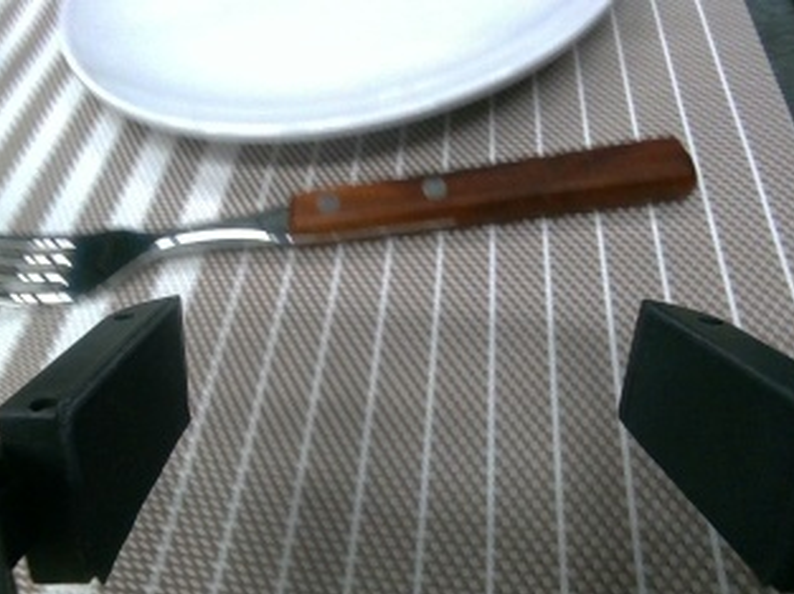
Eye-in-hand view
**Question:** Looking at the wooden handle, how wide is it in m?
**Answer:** 0.013 m

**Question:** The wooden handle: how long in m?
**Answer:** 0.097 m

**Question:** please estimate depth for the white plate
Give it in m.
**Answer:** 0.188 m

